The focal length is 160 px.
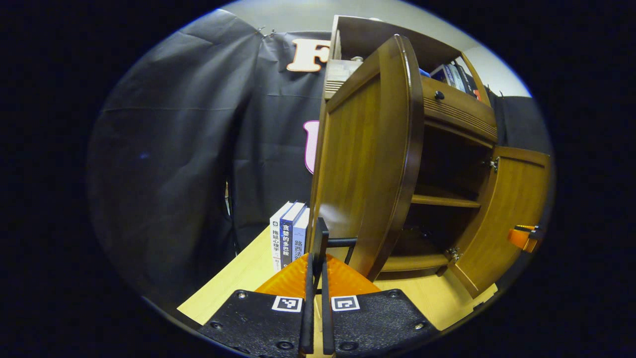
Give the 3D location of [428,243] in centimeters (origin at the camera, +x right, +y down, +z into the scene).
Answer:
(51.6, 32.8, 56.2)

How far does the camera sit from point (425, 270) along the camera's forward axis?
0.462 m

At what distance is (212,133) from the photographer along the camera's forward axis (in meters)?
0.438

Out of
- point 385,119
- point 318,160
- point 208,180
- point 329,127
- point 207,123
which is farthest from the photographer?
point 208,180

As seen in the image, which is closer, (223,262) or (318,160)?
(318,160)

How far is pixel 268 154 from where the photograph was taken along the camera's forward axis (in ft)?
2.438

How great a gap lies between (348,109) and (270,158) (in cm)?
61.4

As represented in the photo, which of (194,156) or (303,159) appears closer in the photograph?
(194,156)

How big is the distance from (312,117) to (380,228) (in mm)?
726

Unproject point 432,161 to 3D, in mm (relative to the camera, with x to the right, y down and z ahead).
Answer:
(525, -103, 587)

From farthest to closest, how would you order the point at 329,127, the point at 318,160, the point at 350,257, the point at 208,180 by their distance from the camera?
the point at 208,180, the point at 318,160, the point at 329,127, the point at 350,257

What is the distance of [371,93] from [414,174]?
0.109 m

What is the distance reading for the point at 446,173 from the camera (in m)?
0.545

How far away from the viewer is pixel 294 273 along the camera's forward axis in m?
0.096

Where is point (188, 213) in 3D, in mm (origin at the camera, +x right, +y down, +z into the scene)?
(-451, 126, 406)

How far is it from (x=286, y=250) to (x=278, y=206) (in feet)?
1.361

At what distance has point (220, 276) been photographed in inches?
14.66

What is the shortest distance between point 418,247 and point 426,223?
229 mm

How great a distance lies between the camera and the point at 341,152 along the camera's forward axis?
0.232 m

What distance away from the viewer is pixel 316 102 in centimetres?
69.3

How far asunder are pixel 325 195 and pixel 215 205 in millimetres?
520

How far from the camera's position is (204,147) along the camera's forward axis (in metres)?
0.425
